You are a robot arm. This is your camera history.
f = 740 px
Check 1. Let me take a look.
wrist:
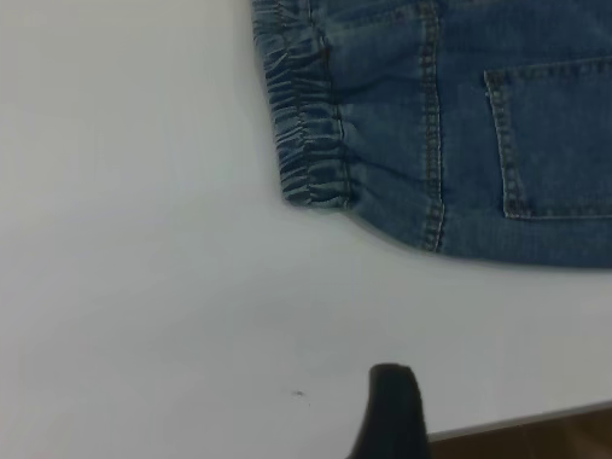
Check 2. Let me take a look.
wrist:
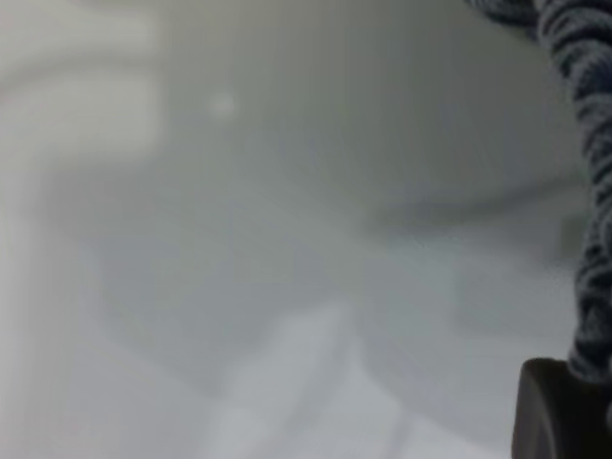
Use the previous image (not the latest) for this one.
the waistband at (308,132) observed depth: 18 inches
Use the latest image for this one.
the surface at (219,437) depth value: 9 inches
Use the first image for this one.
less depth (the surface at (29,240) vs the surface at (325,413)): the surface at (325,413)
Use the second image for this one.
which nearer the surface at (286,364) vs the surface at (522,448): the surface at (522,448)
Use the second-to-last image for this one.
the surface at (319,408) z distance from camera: 16 inches
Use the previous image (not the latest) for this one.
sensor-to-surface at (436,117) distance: 18 inches
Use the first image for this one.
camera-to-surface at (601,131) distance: 18 inches
